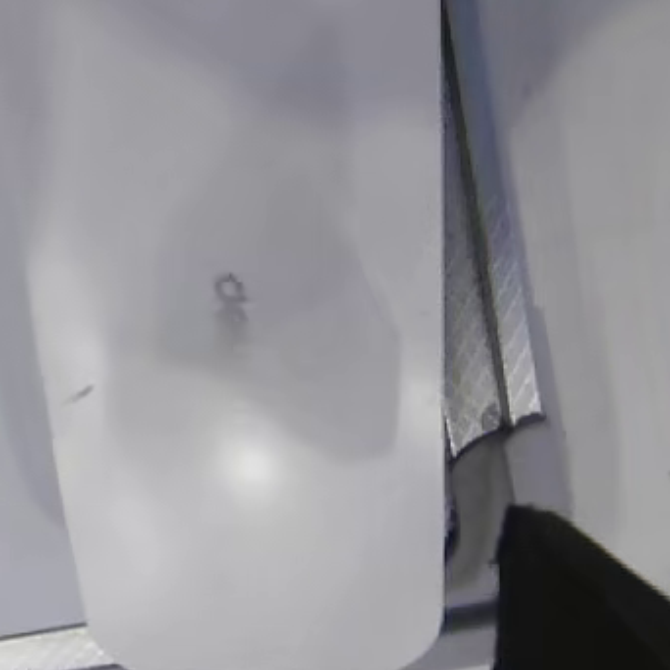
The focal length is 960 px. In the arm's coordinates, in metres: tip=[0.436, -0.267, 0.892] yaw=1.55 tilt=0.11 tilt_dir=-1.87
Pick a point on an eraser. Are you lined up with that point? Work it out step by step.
Eraser: at (230, 290)
Where the gripper would land: (240, 462)
Error right in the picture ≈ -0.002 m
Error up in the picture ≈ 0.028 m
Picture right, in the arm's axes = (cos(yaw), sin(yaw)) = (cos(1.55), sin(1.55)) = (0.021, 1.000)
Picture up, in the arm's axes = (-sin(yaw), cos(yaw)) = (-1.000, 0.021)
Move = error right · picture right + error up · picture up = -0.002 · (0.021, 1.000) + 0.028 · (-1.000, 0.021) = (-0.028, -0.001) m
New position = tip + move = (0.436, -0.267) + (-0.028, -0.001) = (0.408, -0.268) m
Distance to move = √((-0.028)² + (-0.001)²) = 0.028 m
Lined up (within 0.02 m)? 0.028 ≥ 0.02, so no
